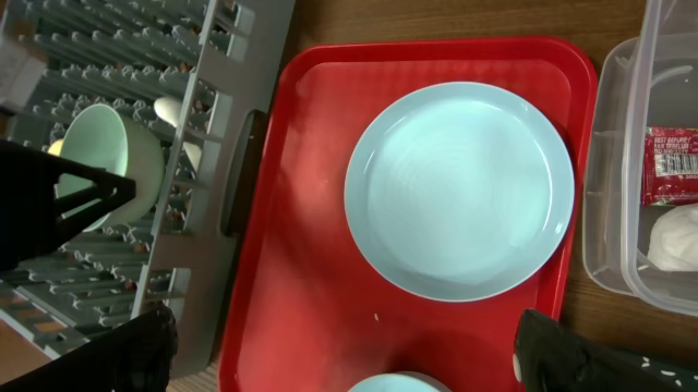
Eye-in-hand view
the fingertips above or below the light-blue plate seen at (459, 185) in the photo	Below
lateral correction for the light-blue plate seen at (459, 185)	Right
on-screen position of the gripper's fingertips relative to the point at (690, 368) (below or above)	Above
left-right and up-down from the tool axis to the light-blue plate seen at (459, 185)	9.7cm right and 4.9cm down
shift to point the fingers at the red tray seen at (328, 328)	1.8cm left and 19.0cm down
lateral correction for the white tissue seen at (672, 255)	Right
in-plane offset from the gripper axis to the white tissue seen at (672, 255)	20.1cm right and 5.3cm down
